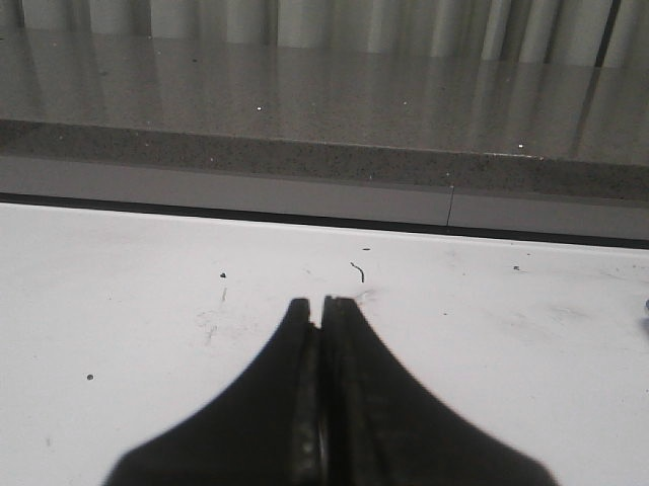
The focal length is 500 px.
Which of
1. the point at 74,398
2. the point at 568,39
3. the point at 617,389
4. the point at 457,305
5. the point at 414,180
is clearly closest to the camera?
the point at 74,398

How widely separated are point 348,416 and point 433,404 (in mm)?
13

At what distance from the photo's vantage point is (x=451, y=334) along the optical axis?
1.285 ft

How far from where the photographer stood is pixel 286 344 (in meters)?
0.097

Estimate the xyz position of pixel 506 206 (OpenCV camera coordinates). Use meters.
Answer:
(0.193, -0.015, 0.531)

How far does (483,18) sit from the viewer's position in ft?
3.478

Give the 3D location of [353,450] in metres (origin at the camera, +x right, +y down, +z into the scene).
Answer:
(0.004, 0.031, 0.067)

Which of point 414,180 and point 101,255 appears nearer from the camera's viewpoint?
point 101,255

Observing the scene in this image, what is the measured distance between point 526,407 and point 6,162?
1.815ft

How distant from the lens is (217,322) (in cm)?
39.1

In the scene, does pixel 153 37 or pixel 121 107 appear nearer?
pixel 121 107

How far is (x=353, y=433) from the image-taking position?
0.230ft

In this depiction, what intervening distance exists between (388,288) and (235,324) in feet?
0.463

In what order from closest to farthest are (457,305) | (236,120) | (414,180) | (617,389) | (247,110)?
1. (617,389)
2. (457,305)
3. (414,180)
4. (236,120)
5. (247,110)

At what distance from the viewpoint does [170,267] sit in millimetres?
456

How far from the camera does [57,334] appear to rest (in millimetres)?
369

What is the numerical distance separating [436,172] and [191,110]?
0.295 metres

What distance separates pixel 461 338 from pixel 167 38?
3.174 feet

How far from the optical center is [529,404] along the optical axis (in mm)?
332

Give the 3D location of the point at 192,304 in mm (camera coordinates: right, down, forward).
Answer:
(-110, 69, 410)

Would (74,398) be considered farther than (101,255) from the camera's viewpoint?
No

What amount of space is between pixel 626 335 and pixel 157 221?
0.453 meters

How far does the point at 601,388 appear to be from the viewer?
349 mm
